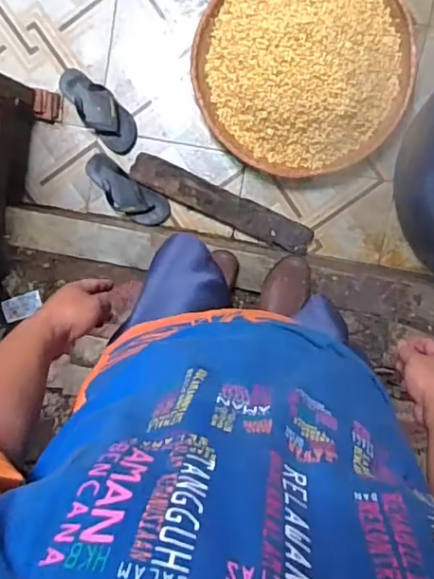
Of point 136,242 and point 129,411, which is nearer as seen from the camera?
point 129,411

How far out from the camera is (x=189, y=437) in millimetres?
327

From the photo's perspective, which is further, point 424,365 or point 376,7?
point 376,7

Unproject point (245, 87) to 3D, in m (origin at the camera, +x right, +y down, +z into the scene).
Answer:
(0.071, -0.491, 1.339)

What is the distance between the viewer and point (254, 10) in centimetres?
133.6

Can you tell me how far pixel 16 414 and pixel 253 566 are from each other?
30.2 centimetres

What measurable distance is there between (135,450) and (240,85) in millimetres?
1202

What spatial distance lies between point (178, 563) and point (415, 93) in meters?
1.43

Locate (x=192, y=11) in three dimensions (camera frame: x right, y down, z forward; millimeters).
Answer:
(-62, -711, 1413)

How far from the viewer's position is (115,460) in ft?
0.99

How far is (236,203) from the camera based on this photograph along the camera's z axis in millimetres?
1428

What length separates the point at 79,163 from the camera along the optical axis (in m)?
1.49

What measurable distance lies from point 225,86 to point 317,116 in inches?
9.97

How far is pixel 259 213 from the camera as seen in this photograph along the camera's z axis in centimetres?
142.6

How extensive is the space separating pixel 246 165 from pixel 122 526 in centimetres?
128.6

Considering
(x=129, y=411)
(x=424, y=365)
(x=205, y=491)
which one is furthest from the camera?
(x=424, y=365)

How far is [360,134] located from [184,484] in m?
1.26

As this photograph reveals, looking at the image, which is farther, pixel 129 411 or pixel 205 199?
pixel 205 199

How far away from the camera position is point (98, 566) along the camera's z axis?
0.24 m

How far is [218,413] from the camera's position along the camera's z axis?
0.36 meters

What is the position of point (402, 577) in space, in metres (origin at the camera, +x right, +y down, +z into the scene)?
(0.091, 0.142, 0.270)

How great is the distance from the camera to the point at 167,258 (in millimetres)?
861

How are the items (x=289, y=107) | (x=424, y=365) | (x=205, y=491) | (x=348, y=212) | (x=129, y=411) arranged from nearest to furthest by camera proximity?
(x=205, y=491) < (x=129, y=411) < (x=424, y=365) < (x=289, y=107) < (x=348, y=212)
